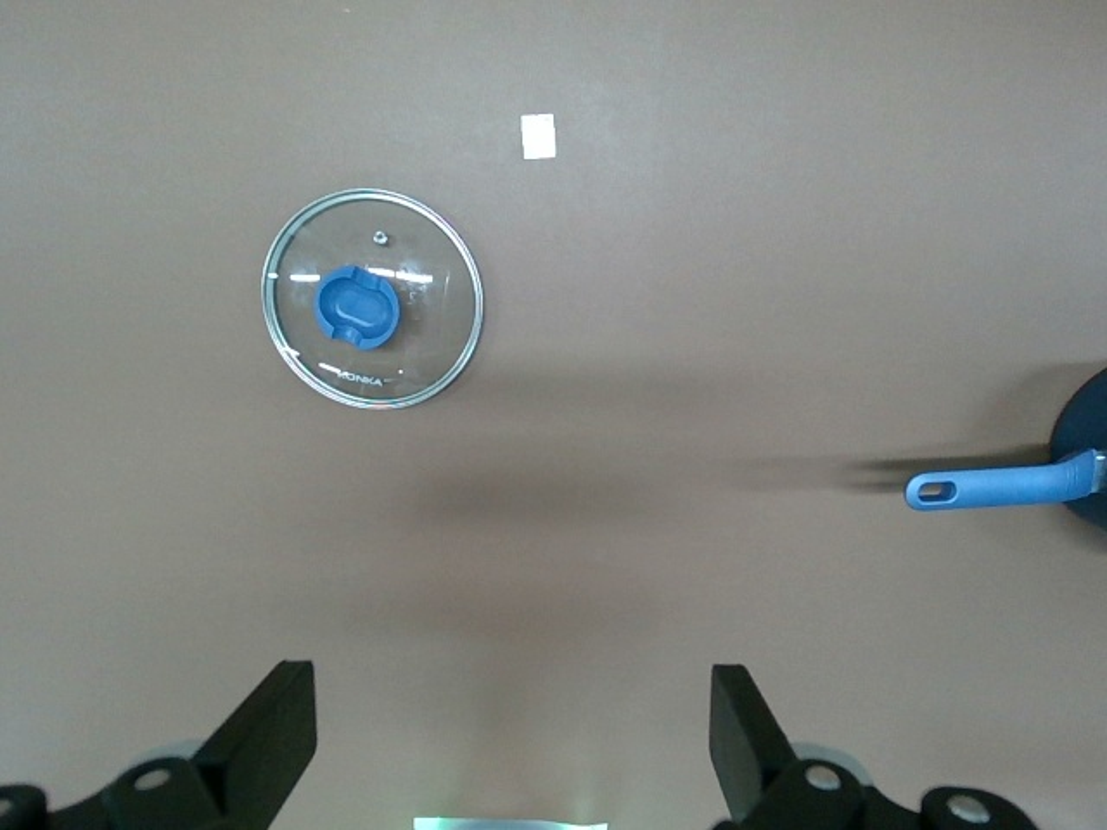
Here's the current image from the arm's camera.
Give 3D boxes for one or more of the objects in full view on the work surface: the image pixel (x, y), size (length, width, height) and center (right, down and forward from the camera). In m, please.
- glass pot lid: [371, 298], [0.168, 0.164, 0.052], [-0.141, -0.083, 0.505] m

